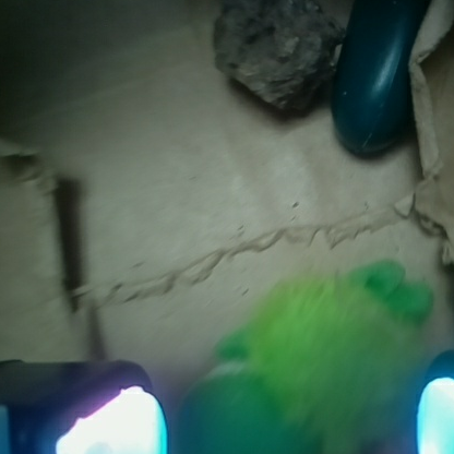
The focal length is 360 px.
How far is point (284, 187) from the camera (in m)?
0.108
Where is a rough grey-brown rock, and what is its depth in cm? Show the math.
Location: (275, 38)
Edges: (215, 50), (334, 50)
Apparent span = 334 - 215 = 119 px
Actual span: about 3.1 cm
Distance from the camera = focal length * actual span / apparent span = 360 * 3.1 / 119 = 9.4 cm
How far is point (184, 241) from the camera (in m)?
0.107
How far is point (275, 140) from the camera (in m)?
0.109
